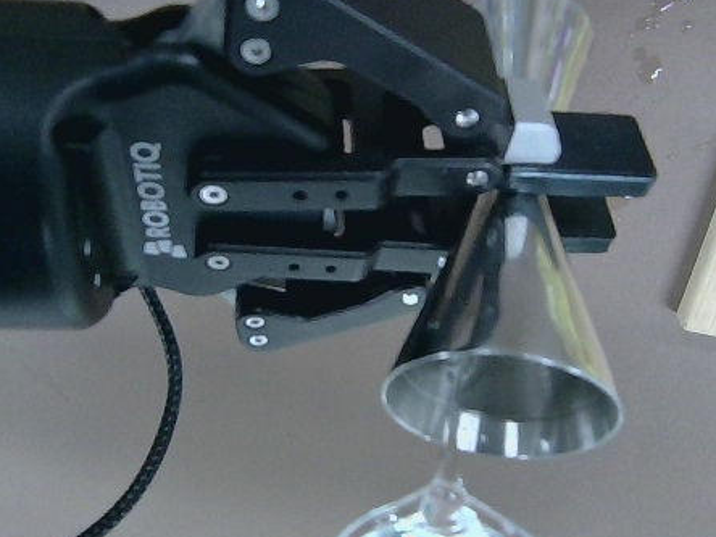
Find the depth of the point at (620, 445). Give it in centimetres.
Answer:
about 44.9 cm
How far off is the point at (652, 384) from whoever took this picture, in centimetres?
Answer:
about 42.6 cm
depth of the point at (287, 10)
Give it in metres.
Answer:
about 0.122 m
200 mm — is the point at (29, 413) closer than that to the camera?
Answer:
no
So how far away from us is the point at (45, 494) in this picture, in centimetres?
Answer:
about 57.2 cm
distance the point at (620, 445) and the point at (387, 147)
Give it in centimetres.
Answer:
about 35.3 cm
